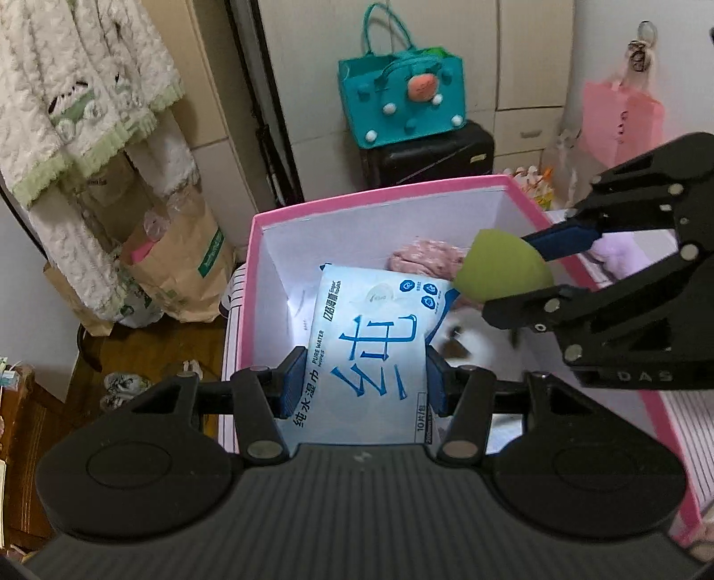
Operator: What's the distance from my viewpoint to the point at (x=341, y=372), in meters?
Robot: Maybe 0.139 meters.
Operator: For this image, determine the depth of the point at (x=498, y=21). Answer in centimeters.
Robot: About 70.2 centimeters.
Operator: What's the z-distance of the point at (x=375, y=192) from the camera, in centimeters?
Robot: The point at (x=375, y=192) sits about 23.3 centimeters away.
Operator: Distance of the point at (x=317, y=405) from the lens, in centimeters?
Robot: Roughly 12.8 centimeters from the viewpoint.
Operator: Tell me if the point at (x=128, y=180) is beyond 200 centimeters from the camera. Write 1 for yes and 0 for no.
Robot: 0
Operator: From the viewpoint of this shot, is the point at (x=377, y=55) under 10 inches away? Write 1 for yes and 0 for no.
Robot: 0
